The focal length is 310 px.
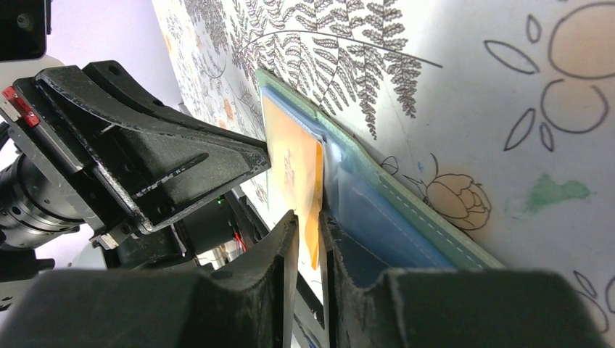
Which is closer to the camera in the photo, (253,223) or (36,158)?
(36,158)

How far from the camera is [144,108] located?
0.18 metres

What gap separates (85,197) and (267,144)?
0.10m

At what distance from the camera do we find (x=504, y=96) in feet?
0.20

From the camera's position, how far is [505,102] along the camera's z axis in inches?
2.38

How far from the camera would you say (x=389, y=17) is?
0.08 m

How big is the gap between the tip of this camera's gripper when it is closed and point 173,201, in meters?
0.09

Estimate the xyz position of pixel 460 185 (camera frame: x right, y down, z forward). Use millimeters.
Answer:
(37, 2, 78)

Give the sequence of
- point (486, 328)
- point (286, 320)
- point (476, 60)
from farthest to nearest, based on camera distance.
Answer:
point (286, 320)
point (476, 60)
point (486, 328)

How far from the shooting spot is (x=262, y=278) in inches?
2.74

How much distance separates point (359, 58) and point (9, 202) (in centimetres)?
22.7

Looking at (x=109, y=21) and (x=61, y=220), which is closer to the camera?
(x=61, y=220)

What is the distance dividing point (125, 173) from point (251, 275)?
13.9 centimetres

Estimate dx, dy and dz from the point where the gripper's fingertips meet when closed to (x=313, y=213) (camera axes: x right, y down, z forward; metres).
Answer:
(0.002, -0.001, 0.003)

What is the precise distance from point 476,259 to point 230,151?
13.3 centimetres

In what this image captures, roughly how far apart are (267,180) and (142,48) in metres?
0.45

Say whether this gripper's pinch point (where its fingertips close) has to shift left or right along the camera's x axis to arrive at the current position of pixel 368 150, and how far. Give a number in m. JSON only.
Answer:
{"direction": "right", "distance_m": 0.021}

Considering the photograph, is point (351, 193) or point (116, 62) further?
point (116, 62)

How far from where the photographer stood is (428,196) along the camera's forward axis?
0.293ft

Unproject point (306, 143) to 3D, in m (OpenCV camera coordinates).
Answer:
(-0.002, -0.015, 0.136)

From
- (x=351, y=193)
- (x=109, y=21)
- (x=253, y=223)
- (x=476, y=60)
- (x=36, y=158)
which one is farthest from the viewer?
(x=109, y=21)

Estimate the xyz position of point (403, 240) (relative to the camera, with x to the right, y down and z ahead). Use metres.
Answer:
(0.030, 0.020, 0.101)

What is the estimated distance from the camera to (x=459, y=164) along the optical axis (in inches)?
2.99

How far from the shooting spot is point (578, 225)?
57mm

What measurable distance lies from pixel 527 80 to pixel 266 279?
64mm

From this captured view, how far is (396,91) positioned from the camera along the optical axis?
8.6 centimetres

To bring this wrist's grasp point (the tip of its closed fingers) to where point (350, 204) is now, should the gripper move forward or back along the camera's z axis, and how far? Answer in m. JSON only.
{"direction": "back", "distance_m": 0.026}
